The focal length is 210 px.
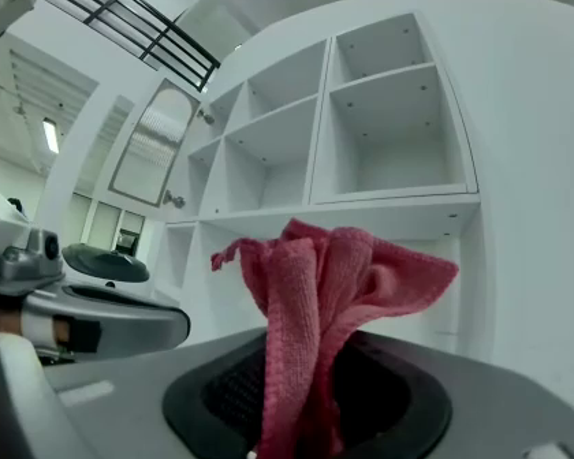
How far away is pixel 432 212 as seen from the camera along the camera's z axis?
26.2 centimetres

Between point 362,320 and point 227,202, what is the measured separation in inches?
25.72

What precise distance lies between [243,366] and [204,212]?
605 mm

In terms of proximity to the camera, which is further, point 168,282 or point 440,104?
point 168,282

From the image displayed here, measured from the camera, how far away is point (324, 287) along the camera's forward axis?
0.316ft

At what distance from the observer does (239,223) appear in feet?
1.78

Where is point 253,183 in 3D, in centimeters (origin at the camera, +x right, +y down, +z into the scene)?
(-12.9, -17.4, 77.5)

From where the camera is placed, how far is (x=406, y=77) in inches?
12.88

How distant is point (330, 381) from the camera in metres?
0.09

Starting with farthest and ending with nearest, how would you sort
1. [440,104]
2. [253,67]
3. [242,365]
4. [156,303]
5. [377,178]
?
[253,67], [377,178], [440,104], [156,303], [242,365]

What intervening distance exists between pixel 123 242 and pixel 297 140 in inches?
278.57

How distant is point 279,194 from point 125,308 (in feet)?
2.21

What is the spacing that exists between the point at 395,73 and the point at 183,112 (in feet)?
2.79

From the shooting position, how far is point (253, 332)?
0.321 feet

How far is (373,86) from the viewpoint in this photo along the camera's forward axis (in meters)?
0.38

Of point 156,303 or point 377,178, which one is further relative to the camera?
point 377,178

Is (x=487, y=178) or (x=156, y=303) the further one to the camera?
(x=487, y=178)

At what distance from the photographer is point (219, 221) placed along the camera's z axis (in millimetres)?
568

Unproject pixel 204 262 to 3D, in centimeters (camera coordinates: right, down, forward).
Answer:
(-25.6, 10.3, 61.8)

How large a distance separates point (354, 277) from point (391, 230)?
0.34 metres

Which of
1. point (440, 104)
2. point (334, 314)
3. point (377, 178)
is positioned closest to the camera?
point (334, 314)

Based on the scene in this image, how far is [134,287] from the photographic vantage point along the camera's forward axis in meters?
0.94

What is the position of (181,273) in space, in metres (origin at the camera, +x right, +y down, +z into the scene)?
(-0.427, 0.177, 0.785)
